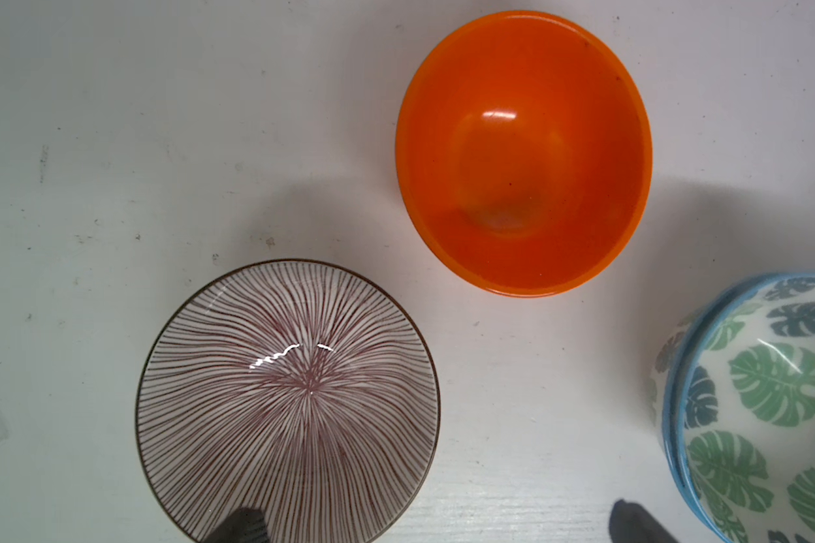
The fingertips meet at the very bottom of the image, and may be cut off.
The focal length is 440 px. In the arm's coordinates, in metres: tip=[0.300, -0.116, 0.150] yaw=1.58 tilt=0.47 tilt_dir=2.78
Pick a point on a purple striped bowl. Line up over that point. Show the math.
Purple striped bowl: pixel (289, 413)
Where the gripper would land: (399, 388)
Gap right in the picture ≈ -0.051 m
Gap up in the picture ≈ -0.016 m
Picture right, in the arm's axes = (cos(yaw), sin(yaw)) = (cos(1.58), sin(1.58)) = (-0.009, 1.000)
Picture up, in the arm's axes = (-sin(yaw), cos(yaw)) = (-1.000, -0.009)
Move = gap right × picture right + gap up × picture up = -0.051 × (-0.009, 1.000) + (-0.016) × (-1.000, -0.009) = (0.016, -0.051) m
Goal = tip + move = (0.300, -0.116) + (0.016, -0.051) = (0.316, -0.167) m
Distance to move = √(0.016² + (-0.051)²) = 0.053 m
Lined up before the move (within 0.02 m)? 0.053 ≥ 0.02, so no
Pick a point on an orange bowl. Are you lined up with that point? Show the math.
Orange bowl: pixel (525, 151)
Where the gripper would land: (399, 388)
Gap right in the picture ≈ 0.069 m
Gap up in the picture ≈ 0.106 m
Picture right, in the arm's axes = (cos(yaw), sin(yaw)) = (cos(1.58), sin(1.58)) = (-0.009, 1.000)
Picture up, in the arm's axes = (-sin(yaw), cos(yaw)) = (-1.000, -0.009)
Move = gap right × picture right + gap up × picture up = 0.069 × (-0.009, 1.000) + 0.106 × (-1.000, -0.009) = (-0.107, 0.068) m
Goal = tip + move = (0.300, -0.116) + (-0.107, 0.068) = (0.193, -0.048) m
Distance to move = √((-0.107)² + 0.068²) = 0.127 m
Lined up (within 0.02 m)? 0.127 ≥ 0.02, so no
